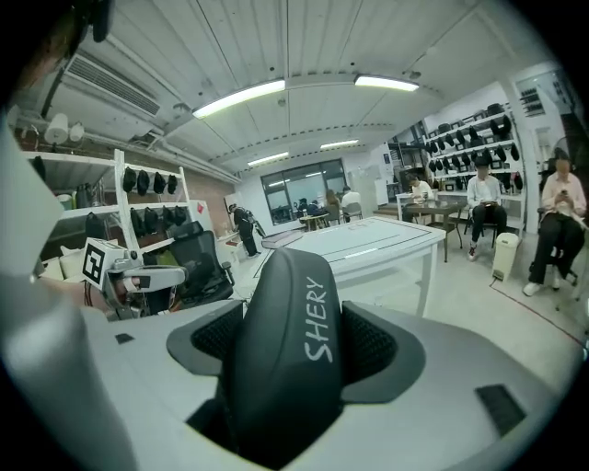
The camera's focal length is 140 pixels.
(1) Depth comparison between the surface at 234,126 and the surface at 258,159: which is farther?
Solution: The surface at 258,159.
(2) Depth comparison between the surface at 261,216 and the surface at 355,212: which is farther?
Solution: The surface at 261,216.
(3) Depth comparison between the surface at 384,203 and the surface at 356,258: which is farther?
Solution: The surface at 384,203.
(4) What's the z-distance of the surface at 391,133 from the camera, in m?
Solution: Roughly 3.47 meters.
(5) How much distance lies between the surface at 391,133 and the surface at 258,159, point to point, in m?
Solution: Roughly 4.50 meters.
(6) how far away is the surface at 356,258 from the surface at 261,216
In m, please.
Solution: Roughly 5.12 meters.
